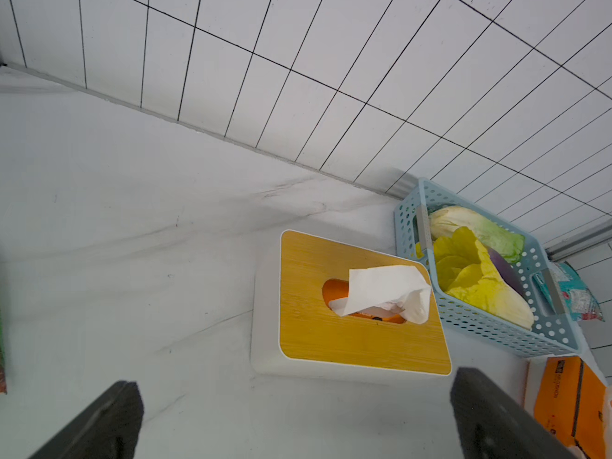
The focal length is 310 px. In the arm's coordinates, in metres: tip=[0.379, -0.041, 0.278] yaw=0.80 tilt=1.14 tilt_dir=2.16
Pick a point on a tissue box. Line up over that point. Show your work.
Tissue box: pixel (305, 341)
Spot straight below the gripper: (162, 435)
Error right in the picture ≈ 0.103 m
Error up in the picture ≈ 0.066 m
Picture right, in the arm's axes = (cos(yaw), sin(yaw)) = (cos(0.80), sin(0.80)) = (0.697, 0.717)
Picture up, in the arm's axes = (-sin(yaw), cos(yaw)) = (-0.717, 0.697)
Move = error right × picture right + error up × picture up = 0.103 × (0.697, 0.717) + 0.066 × (-0.717, 0.697) = (0.024, 0.120) m
New position = tip + move = (0.379, -0.041) + (0.024, 0.120) = (0.403, 0.079) m
Distance to move = √(0.024² + 0.120²) = 0.122 m
Lined up already (within 0.02 m)? 0.122 ≥ 0.02, so no
